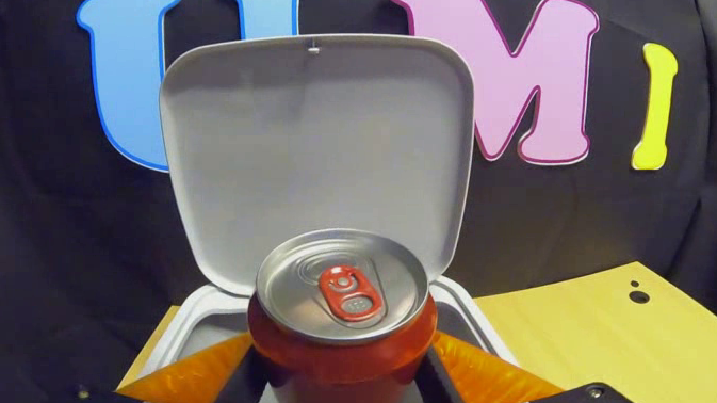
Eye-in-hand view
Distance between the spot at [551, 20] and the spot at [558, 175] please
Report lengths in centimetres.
28.7
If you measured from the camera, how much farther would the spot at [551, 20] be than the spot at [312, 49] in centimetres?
21.7
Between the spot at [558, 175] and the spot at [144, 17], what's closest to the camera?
spot at [144, 17]
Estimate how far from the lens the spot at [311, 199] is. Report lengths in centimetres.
22.1
